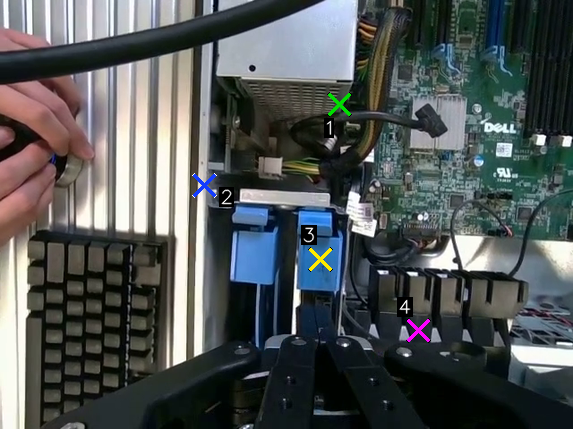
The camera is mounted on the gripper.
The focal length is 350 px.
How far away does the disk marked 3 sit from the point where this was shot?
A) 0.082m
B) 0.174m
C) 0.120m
B)
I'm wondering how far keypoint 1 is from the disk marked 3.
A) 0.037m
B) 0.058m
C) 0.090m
C)
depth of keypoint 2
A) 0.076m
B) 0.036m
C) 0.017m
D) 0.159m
D)
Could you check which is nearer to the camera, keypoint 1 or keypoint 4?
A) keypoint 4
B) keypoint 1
B)
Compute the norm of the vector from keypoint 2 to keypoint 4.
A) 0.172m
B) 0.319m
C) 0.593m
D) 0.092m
A)
